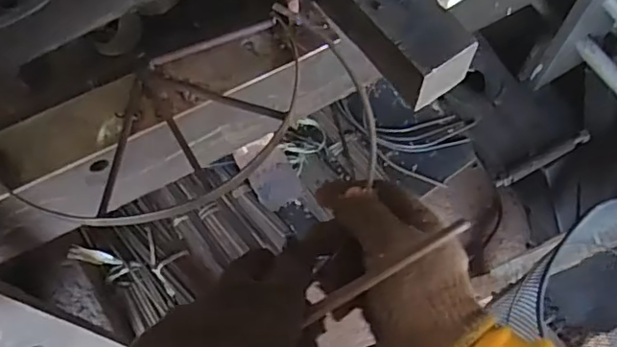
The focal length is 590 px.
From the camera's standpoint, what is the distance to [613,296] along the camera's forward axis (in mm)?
845

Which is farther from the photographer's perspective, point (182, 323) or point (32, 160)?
point (32, 160)

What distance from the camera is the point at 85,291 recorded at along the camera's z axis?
0.887m

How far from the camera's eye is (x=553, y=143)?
1.044 meters

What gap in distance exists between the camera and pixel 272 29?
1.472 ft

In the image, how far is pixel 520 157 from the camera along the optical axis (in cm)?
104.6

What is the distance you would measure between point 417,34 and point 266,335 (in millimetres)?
227

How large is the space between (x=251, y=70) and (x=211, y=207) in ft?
1.845

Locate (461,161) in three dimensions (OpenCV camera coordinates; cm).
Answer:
(27.5, -2.1, 104.3)

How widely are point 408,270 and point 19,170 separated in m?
0.271

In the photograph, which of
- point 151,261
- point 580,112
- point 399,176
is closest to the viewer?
point 151,261

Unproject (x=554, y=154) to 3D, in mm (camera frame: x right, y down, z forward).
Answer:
(434, -33, 1016)

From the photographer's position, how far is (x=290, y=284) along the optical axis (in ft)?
1.048

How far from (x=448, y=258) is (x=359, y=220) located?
0.062 metres

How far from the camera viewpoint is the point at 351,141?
1.020 metres

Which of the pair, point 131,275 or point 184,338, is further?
point 131,275

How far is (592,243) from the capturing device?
1039 millimetres

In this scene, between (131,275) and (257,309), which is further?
(131,275)

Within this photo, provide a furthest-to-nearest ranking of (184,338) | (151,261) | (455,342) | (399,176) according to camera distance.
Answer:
(399,176) → (151,261) → (455,342) → (184,338)

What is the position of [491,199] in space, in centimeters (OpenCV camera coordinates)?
(43.8, 6.3, 137.7)

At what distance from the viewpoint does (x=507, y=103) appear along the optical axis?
3.470ft

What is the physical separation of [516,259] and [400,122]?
0.422 metres

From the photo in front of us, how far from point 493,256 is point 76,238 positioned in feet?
2.855
